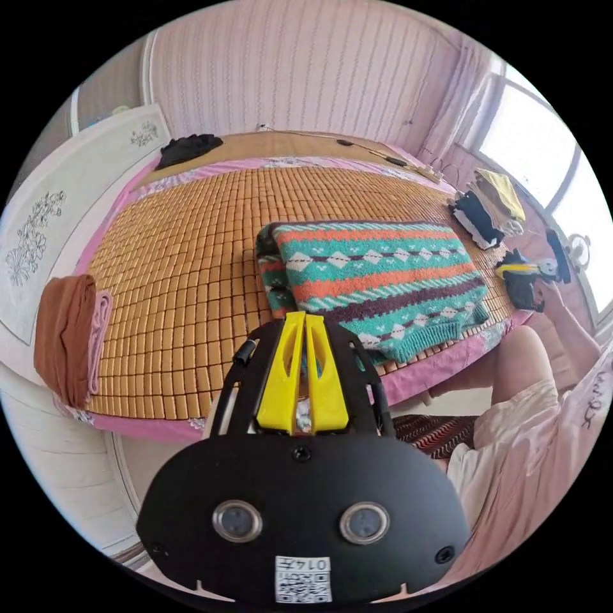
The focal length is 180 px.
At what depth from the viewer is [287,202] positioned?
0.52 m

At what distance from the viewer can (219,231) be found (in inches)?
16.75

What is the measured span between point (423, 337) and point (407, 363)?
6.2cm

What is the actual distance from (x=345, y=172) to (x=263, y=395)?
0.96m

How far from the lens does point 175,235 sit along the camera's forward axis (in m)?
0.41

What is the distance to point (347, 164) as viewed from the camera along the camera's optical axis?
76.7 centimetres

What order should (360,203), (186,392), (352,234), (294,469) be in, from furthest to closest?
(360,203) > (352,234) > (186,392) > (294,469)

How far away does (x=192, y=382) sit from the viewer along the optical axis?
0.854 ft

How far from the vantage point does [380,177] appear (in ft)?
2.41

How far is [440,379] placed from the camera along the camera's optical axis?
32.9cm

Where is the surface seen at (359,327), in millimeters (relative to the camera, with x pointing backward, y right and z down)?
(-300, 85, 26)

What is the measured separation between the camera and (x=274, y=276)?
34.5 centimetres

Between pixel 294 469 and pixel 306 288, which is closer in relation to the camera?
pixel 294 469

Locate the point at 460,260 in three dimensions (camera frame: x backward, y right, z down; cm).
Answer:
(-40.0, 43.4, -15.0)

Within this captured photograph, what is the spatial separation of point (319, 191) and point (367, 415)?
0.71 metres

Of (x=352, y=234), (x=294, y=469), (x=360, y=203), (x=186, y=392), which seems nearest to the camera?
(x=294, y=469)

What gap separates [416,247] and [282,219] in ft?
1.22

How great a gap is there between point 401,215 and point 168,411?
0.87m

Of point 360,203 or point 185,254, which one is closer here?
point 185,254

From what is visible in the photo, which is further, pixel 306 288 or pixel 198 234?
pixel 198 234

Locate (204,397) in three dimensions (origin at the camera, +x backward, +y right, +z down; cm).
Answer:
(-25.4, -17.8, 14.4)

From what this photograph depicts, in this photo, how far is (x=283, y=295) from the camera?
1.073 feet

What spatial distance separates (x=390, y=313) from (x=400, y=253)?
159mm
